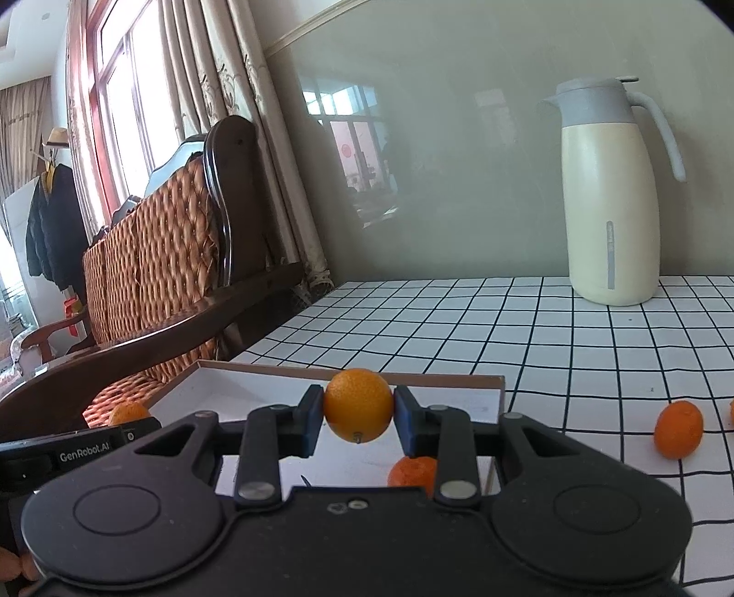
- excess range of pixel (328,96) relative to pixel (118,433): 414 mm
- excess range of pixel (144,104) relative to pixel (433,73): 589 mm
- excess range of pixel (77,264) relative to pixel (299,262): 853 mm
